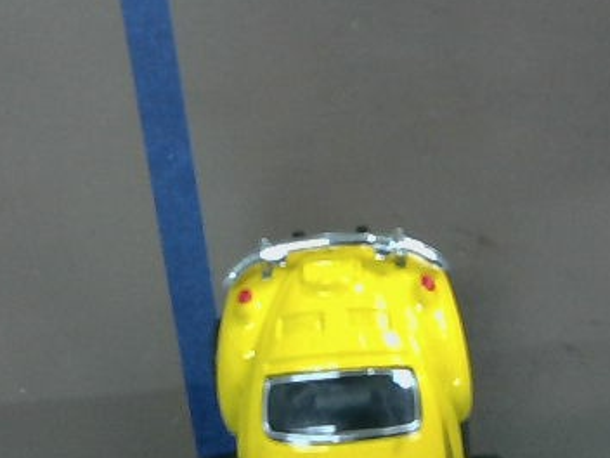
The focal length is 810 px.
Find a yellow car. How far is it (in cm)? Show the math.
Location: (345, 389)
Endpoints: (238, 437), (460, 427)
Size in the image = sqrt((460 - 238)^2 + (437 - 427)^2) = 222 px
True size ≈ 4.0 cm
Depth = focal length * true size / size in the image = 810 * 4.0 / 222 = 14.6 cm
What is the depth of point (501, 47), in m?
0.167
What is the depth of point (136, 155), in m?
0.177
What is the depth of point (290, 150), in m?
0.175
